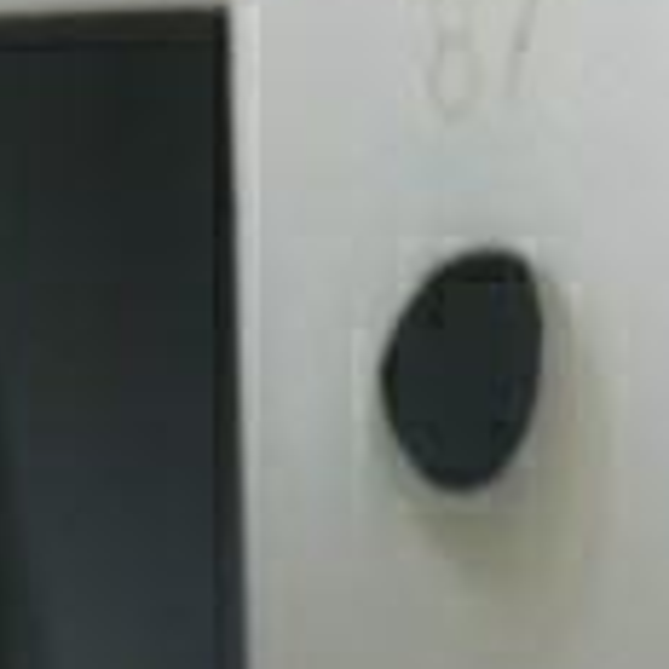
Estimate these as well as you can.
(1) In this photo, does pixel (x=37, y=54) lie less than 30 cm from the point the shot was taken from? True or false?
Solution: True
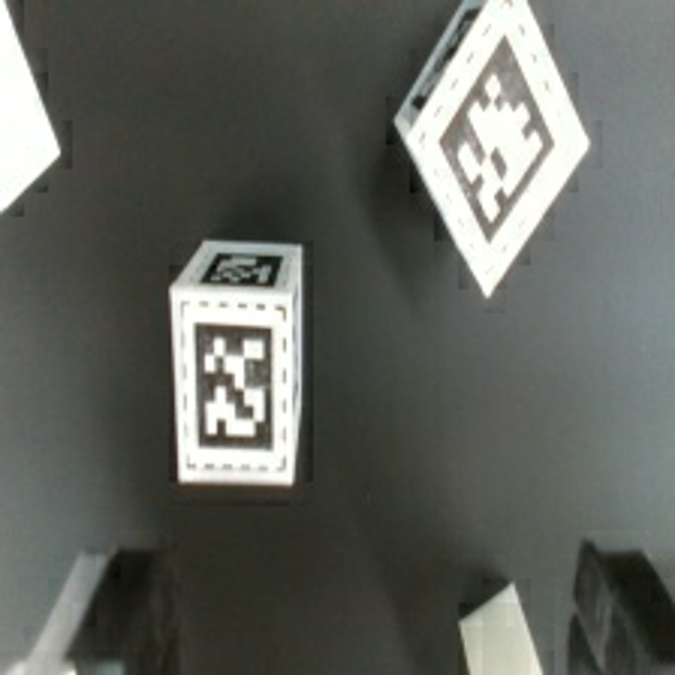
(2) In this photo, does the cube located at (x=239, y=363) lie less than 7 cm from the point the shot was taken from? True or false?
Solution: False
